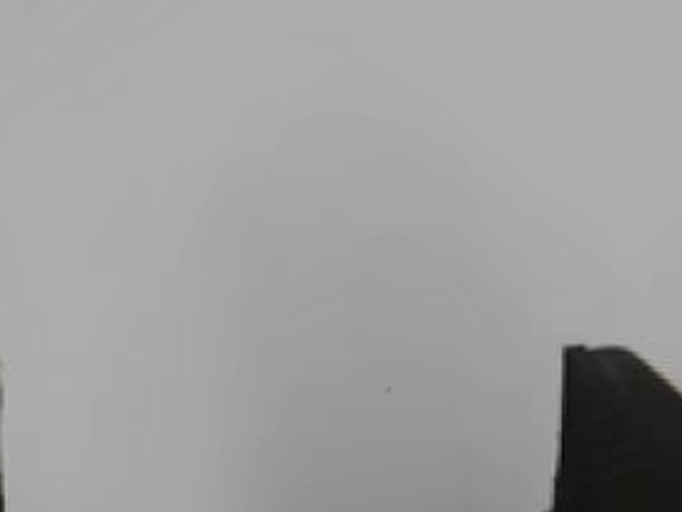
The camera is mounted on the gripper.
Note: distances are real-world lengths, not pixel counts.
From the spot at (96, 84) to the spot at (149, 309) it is 99 millimetres.
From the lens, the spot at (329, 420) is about 374 millimetres away.
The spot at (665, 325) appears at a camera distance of 393 millimetres.
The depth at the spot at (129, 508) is 359 millimetres.
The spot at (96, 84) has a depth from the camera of 445 millimetres.
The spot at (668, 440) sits 99 millimetres from the camera.
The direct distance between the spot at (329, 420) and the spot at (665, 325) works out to 110 millimetres.
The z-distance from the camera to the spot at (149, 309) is 394 millimetres.
